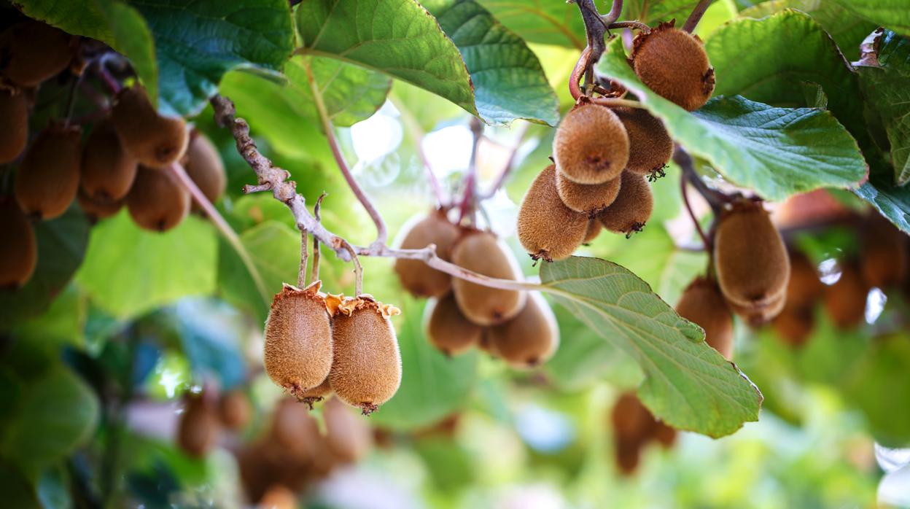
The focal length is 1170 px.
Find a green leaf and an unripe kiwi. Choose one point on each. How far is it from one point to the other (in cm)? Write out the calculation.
Green leaf: at (752, 138), depth ≈ 62.7 cm
Unripe kiwi: at (298, 340), depth ≈ 61.4 cm
Difference across the image ≈ 26.3 cm
Depth difference = 62.7 − 61.4 = 1.3 cm
Distance = √(difference across the image² + depth difference²) = √(26.3² + 1.3²) = 26.3 cm
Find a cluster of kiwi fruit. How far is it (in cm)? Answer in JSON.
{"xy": [473, 300], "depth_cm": 78.5}
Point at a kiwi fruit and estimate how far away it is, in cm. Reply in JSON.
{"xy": [365, 354], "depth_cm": 62.9}
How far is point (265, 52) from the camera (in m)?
0.64
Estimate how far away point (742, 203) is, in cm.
75.6
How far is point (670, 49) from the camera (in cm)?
61.7
